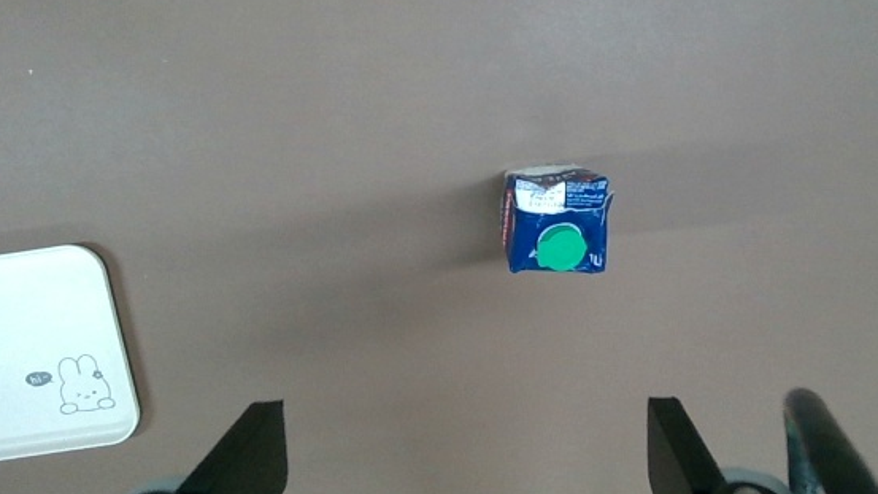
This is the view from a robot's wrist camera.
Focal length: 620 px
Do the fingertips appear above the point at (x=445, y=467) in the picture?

Yes.

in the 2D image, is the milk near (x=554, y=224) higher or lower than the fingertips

In the 2D image, the milk near (x=554, y=224) appears higher than the fingertips.

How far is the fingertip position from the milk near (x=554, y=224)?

The milk near (x=554, y=224) is 26.2cm away.

